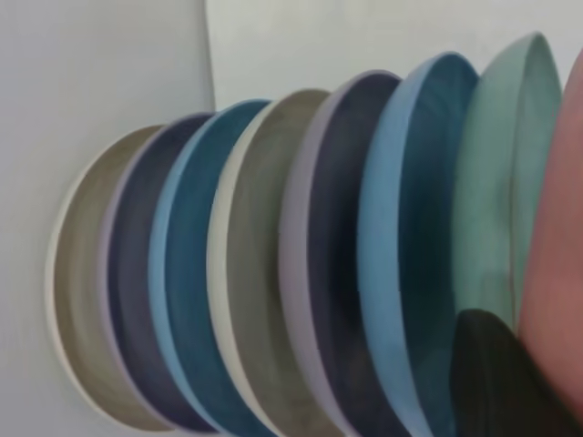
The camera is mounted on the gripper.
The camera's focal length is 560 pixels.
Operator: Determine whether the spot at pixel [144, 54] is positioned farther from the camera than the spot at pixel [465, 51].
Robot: yes
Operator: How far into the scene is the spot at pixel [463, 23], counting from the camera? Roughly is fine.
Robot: Around 376 mm.
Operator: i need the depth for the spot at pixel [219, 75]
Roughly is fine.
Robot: 477 mm.
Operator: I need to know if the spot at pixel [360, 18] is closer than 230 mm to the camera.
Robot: no
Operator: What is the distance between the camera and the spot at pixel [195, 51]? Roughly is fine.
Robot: About 481 mm.
